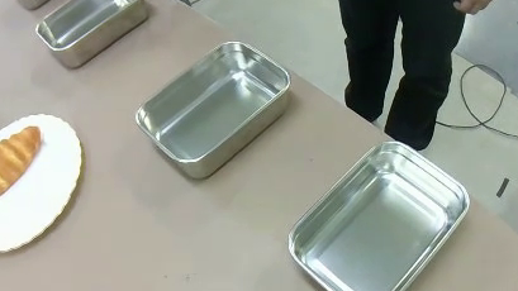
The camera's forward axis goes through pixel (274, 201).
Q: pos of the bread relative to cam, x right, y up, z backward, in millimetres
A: (-384, 60, -581)
